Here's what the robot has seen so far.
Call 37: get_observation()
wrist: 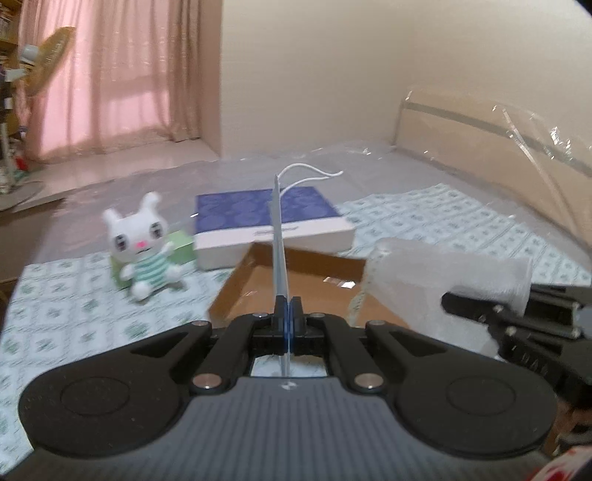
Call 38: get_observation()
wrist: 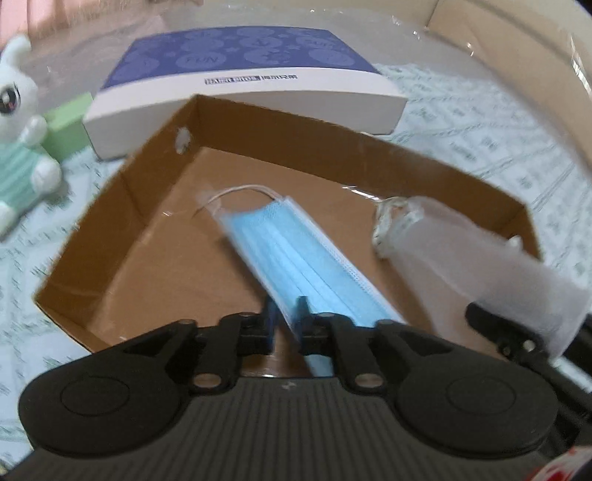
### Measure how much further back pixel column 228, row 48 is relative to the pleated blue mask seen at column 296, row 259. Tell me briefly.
97 millimetres more distance.

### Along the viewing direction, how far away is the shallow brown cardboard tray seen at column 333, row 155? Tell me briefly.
I'd say 233 millimetres.

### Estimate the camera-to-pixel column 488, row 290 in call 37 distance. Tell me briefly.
About 154 millimetres from the camera.

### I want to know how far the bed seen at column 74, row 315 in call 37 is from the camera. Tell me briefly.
I'd estimate 403 millimetres.

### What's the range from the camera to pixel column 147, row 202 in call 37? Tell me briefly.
Depth: 484 millimetres.

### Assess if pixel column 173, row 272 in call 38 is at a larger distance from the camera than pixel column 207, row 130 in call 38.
Nope.

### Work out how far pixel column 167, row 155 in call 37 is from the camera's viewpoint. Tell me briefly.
1446 millimetres, roughly.

